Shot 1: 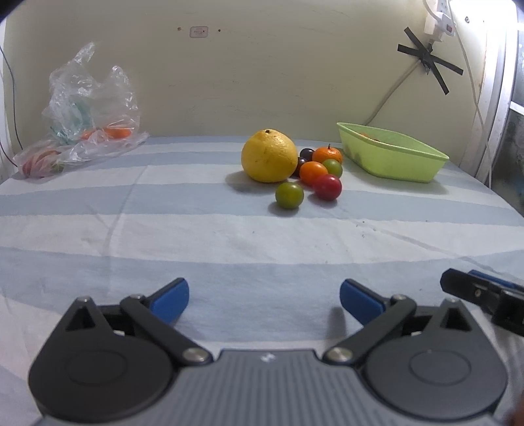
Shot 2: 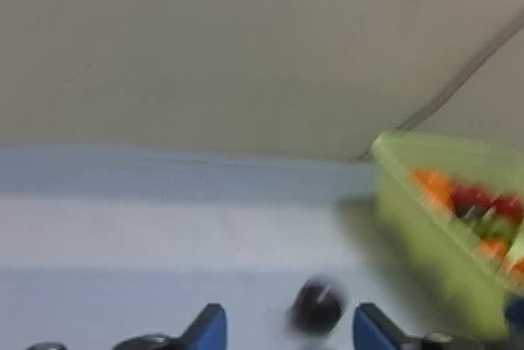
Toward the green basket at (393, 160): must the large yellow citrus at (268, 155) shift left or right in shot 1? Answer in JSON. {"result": "right"}
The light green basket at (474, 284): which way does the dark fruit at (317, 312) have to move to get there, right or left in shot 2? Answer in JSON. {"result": "right"}
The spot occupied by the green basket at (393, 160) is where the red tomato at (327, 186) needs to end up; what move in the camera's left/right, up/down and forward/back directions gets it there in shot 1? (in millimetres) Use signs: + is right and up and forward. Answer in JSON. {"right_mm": 115, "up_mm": 50, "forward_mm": 56}
